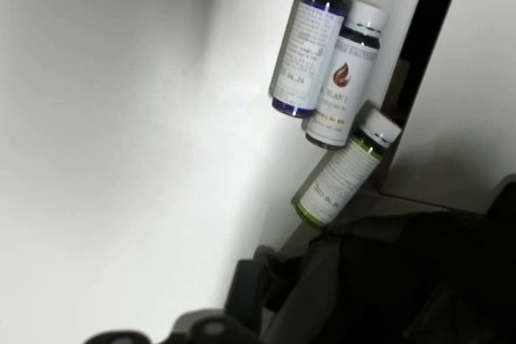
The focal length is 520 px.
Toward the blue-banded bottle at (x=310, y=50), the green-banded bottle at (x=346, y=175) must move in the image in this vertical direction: up.
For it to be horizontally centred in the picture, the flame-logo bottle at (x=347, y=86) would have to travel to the left.
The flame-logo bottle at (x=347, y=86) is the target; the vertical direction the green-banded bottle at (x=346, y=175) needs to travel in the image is up.
